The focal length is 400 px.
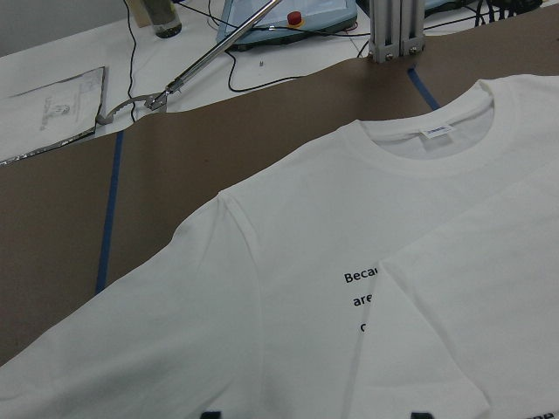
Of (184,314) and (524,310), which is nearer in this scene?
(524,310)

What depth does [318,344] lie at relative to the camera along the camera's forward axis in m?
0.319

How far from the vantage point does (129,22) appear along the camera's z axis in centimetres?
107.0

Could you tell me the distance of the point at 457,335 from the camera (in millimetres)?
299

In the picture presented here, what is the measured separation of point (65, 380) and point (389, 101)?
0.447 metres

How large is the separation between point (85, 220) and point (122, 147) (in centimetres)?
12.3

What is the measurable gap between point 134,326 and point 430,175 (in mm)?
318

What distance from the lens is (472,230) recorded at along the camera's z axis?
1.170 feet

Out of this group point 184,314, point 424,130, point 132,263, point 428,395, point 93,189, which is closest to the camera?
point 428,395

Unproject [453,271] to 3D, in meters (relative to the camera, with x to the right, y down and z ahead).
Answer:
(0.144, 0.052, 0.335)

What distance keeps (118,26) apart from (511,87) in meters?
0.988

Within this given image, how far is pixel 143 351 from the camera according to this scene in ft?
1.145

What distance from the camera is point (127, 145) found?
1.795 feet

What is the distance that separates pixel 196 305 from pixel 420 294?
195 mm

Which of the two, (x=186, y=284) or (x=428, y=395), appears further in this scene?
(x=186, y=284)

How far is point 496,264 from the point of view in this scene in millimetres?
331

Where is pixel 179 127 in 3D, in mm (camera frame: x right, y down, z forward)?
(-137, -110, 548)

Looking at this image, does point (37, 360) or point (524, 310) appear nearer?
point (524, 310)

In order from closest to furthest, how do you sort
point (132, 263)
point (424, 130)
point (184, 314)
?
1. point (184, 314)
2. point (132, 263)
3. point (424, 130)

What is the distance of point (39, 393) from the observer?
1.129ft

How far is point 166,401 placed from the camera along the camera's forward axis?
1.041 ft

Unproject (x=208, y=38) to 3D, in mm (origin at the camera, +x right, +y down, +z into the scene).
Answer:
(-166, -389, 927)

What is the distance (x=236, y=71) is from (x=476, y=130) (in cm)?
52.3
